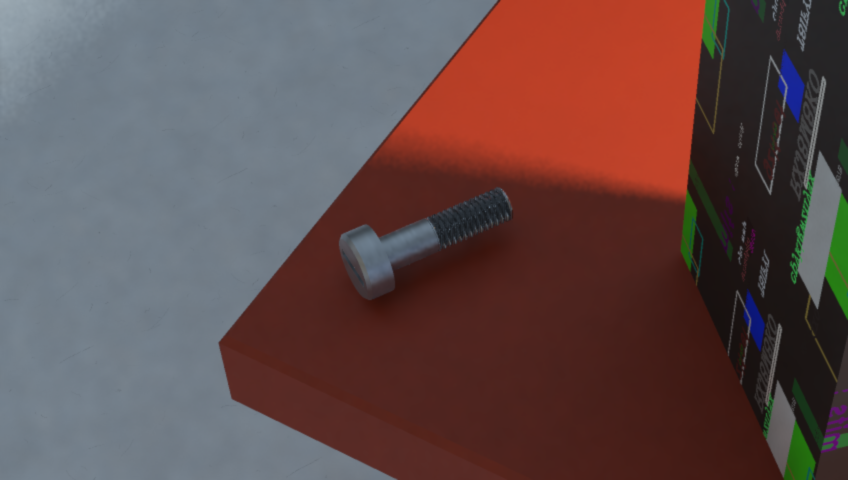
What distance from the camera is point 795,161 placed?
1.183ft

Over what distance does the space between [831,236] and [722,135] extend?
6.3 centimetres

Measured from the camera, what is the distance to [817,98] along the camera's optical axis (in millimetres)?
340

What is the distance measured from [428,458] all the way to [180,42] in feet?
3.489

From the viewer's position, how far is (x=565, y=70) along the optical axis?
51.3 centimetres

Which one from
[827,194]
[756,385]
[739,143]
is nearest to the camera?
[827,194]

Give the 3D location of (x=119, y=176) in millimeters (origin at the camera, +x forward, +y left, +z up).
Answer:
(1363, 240, 50)

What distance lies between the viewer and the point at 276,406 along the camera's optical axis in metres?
0.465

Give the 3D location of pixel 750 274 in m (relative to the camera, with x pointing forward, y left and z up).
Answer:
(0.409, -0.077, -0.008)

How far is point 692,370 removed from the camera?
0.441 metres

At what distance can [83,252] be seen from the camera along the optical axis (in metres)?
1.314

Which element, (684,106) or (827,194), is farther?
(684,106)

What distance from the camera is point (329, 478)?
3.848 ft

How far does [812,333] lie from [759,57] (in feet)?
0.199

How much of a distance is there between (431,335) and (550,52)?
11.1cm

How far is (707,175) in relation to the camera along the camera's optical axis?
42.6 centimetres

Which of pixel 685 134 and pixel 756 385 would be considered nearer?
pixel 756 385
